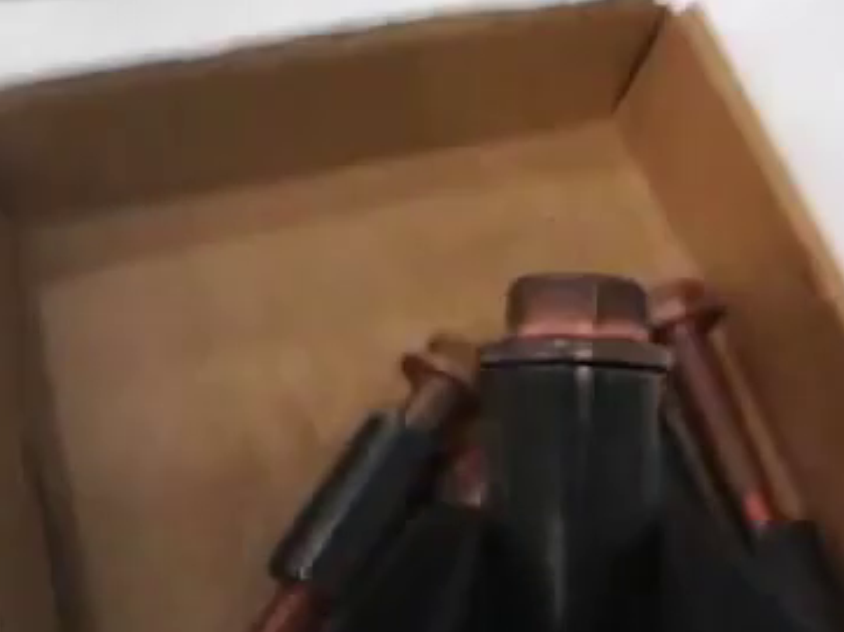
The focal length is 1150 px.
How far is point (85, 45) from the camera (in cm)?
25.8
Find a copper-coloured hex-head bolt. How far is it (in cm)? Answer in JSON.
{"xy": [686, 311], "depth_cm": 23.4}
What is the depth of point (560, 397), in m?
0.11
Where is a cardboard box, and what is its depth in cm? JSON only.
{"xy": [178, 264], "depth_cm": 23.6}
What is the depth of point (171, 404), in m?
0.22
